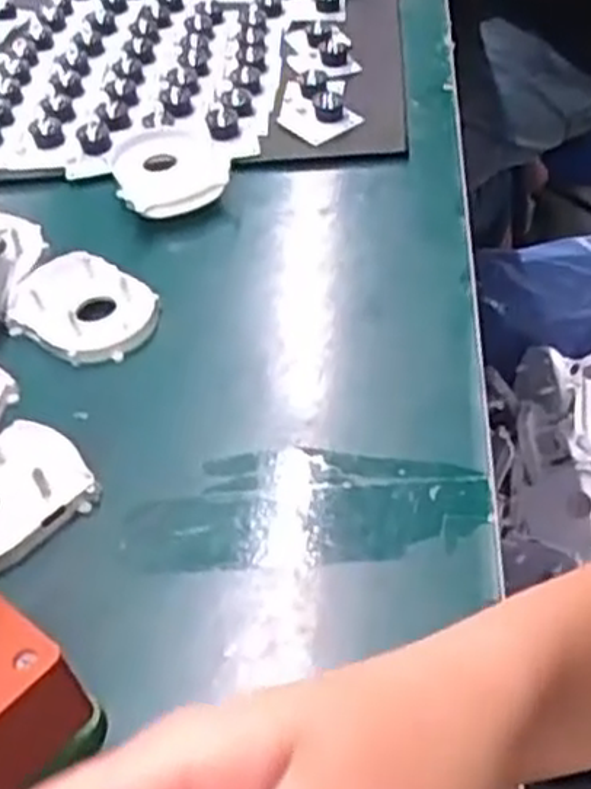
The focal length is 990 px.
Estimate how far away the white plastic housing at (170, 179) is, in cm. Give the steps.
Opposite edges: (111, 171), (230, 171)
Real size ≈ 8.0 cm
Size in pixels = 230 - 111 = 119 px
Distance = focal length * real size / size in pixels = 990 * 8.0 / 119 = 66.6 cm
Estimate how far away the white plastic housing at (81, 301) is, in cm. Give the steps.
Opposite edges: (23, 279), (146, 341)
Real size ≈ 8.0 cm
Size in pixels = sqrt((146 - 23)^2 + (341 - 279)^2) = 138 px
Distance = focal length * real size / size in pixels = 990 * 8.0 / 138 = 57.4 cm
